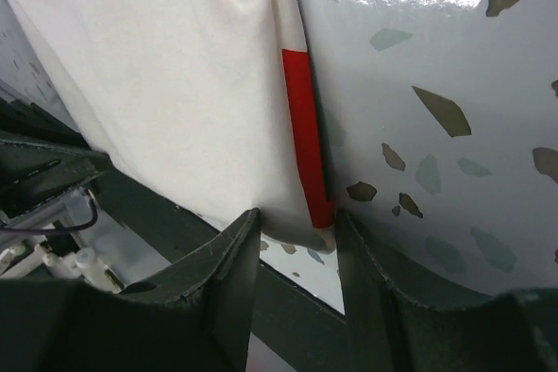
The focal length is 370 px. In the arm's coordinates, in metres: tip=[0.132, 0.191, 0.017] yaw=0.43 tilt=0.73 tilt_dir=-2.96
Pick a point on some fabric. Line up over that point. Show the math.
Fabric: at (162, 38)
Where the gripper would land: (297, 215)
Error right in the picture ≈ -0.062 m
Error up in the picture ≈ 0.058 m
Picture right, in the arm's axes = (cos(yaw), sin(yaw)) = (cos(0.43), sin(0.43)) = (0.909, 0.417)
Picture up, in the arm's axes = (-sin(yaw), cos(yaw)) = (-0.417, 0.909)
Move = error right × picture right + error up × picture up = -0.062 × (0.909, 0.417) + 0.058 × (-0.417, 0.909) = (-0.081, 0.027) m
New position = tip + move = (0.132, 0.191) + (-0.081, 0.027) = (0.051, 0.218) m
Length of the move = √((-0.081)² + 0.027²) = 0.085 m
Lined up to begin with (within 0.02 m)? 0.085 ≥ 0.02, so no
